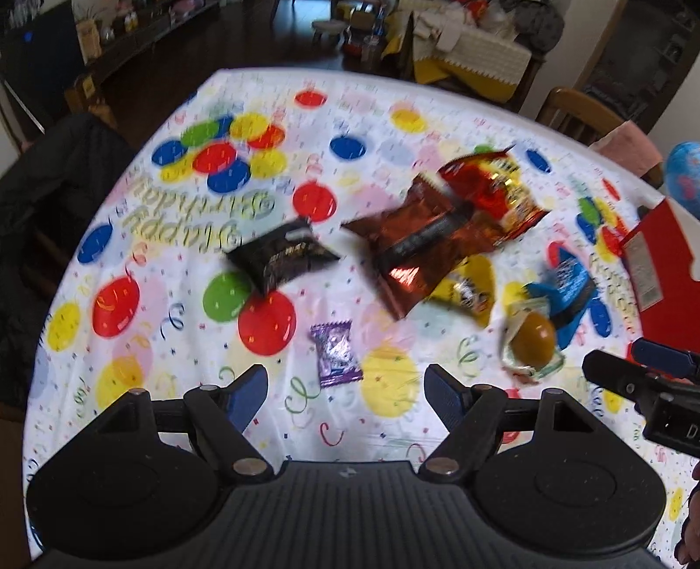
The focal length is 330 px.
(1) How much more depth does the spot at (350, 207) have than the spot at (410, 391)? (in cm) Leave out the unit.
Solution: 6.8
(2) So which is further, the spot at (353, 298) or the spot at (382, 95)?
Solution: spot at (382, 95)
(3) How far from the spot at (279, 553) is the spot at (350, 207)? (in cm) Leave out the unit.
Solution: 27.1
